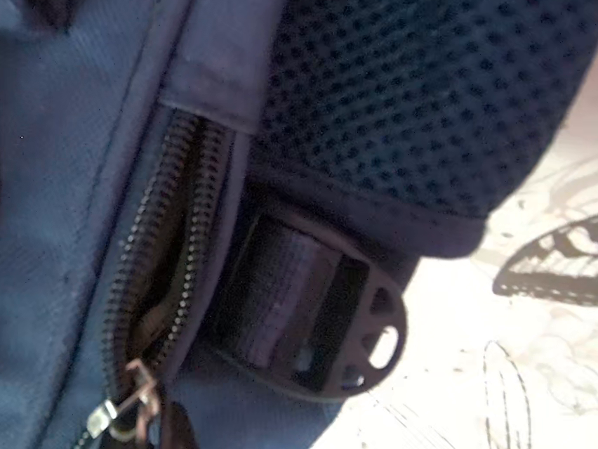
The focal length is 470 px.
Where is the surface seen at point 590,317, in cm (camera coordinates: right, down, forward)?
(7.4, 2.2, 16.7)

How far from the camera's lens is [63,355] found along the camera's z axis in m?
0.083

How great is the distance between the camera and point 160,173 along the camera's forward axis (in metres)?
0.080

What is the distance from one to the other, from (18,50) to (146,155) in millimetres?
30

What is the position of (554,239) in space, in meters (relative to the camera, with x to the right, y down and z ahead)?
(0.066, 0.002, 0.162)

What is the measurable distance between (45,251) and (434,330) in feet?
0.424

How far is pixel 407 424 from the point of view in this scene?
18.4 centimetres

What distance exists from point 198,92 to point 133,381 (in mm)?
50

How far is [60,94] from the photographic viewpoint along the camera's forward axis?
75 millimetres

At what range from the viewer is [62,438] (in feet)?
0.281

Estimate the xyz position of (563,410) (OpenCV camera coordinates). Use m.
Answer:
(0.070, 0.048, 0.176)

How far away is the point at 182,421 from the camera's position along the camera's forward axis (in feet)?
0.271

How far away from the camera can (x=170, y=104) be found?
0.076m

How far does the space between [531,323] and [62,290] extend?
0.138 m

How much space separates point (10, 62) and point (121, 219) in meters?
0.035

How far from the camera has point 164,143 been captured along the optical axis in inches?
3.09

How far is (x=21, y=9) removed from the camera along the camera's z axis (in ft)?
0.219

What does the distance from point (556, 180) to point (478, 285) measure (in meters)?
0.034
